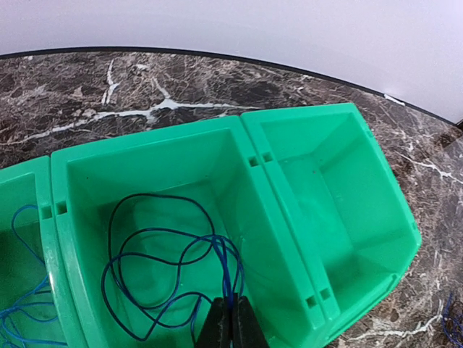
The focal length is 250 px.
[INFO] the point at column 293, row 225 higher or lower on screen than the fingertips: higher
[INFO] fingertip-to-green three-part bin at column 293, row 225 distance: 2.4 in
